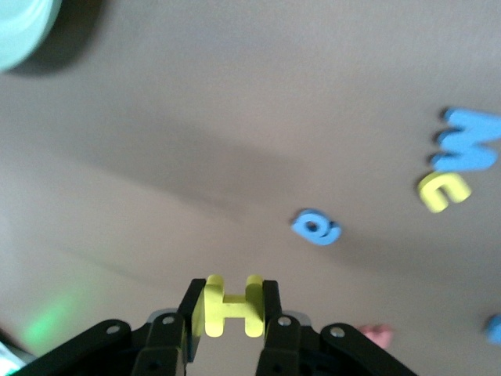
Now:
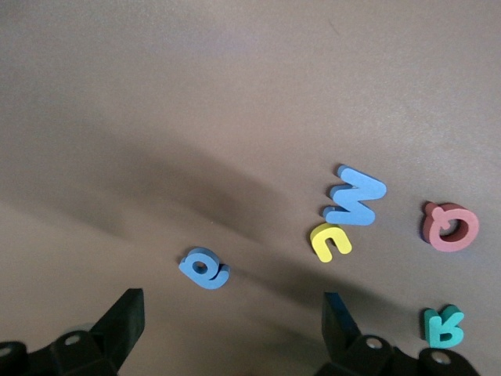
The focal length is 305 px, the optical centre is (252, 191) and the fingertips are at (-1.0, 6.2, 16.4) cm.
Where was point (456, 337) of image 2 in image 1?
out of view
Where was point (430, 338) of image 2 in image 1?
out of view
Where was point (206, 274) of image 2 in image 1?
[318, 232]
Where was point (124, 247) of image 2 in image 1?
[242, 216]
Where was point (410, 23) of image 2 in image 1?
out of view
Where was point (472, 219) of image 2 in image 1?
out of view
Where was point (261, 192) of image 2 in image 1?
[362, 151]
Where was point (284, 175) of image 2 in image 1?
[385, 130]
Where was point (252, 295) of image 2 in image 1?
[364, 249]
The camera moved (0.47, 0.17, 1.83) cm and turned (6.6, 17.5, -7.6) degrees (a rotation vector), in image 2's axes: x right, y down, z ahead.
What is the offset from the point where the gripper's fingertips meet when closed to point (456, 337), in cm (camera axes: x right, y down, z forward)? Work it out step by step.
Same point in image 1: out of view, so can't triangulate
Depth by eye ~ 23.1 cm
Right of the camera ~ 15.6 cm
Down from the camera ~ 11.2 cm
Offset = (right, down, depth) - fingertips = (15.6, 11.2, 23.1) - (-1.0, 6.2, 16.4) = (16.6, 5.0, 6.7) cm
Would the fingertips close on that exact spot? no
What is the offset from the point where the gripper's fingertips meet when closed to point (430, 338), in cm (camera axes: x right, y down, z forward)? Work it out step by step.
Same point in image 1: out of view, so can't triangulate
Depth by eye ~ 23.2 cm
Right of the camera ~ 13.7 cm
Down from the camera ~ 11.4 cm
Offset = (right, down, depth) - fingertips = (13.7, 11.4, 23.2) - (-1.0, 6.2, 16.4) = (14.7, 5.2, 6.8) cm
Would the fingertips close on that exact spot? no
